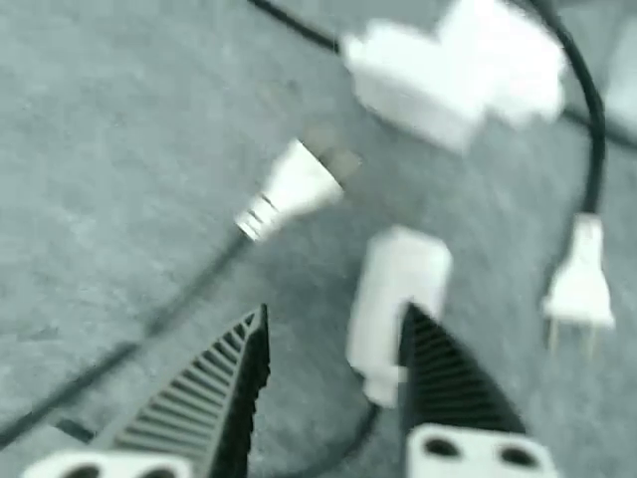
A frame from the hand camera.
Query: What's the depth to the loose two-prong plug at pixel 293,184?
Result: It's 17 cm away.
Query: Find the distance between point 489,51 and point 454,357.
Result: 13 cm
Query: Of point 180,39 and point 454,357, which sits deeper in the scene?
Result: Point 180,39 is more distant.
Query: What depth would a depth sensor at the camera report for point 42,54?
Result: Approximately 18 cm.
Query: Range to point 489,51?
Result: The camera is 18 cm from point 489,51.
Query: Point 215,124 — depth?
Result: Depth: 18 cm.
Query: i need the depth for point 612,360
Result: About 18 cm.
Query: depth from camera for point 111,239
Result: 17 cm.
